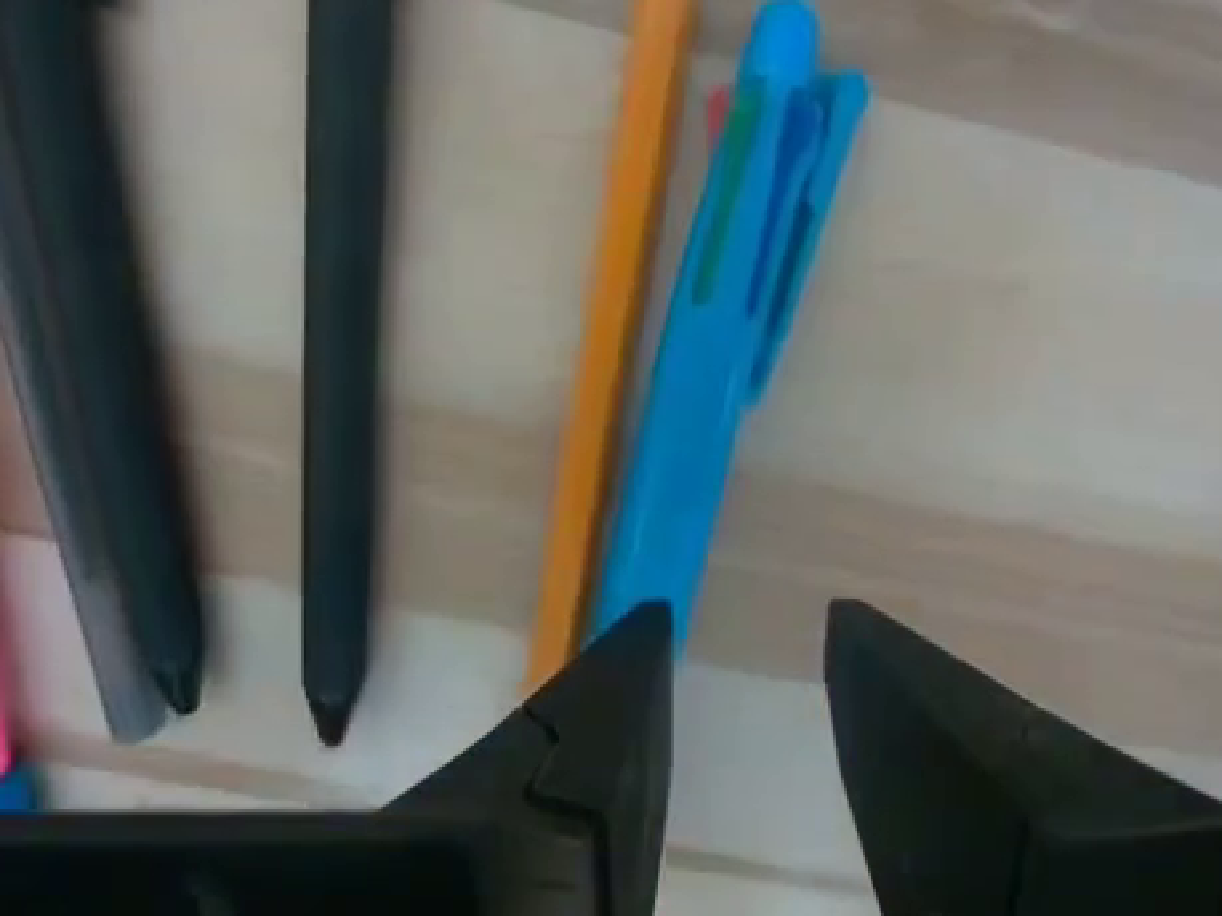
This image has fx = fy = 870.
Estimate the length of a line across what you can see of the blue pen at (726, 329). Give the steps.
Physical size: about 1.7 cm
Edges: (669, 312), (781, 346)
Apparent size = sqrt((781 - 669)^2 + (346 - 312)^2) = 117 px
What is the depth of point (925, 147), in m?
0.116
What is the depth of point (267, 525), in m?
0.134
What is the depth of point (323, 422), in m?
0.125
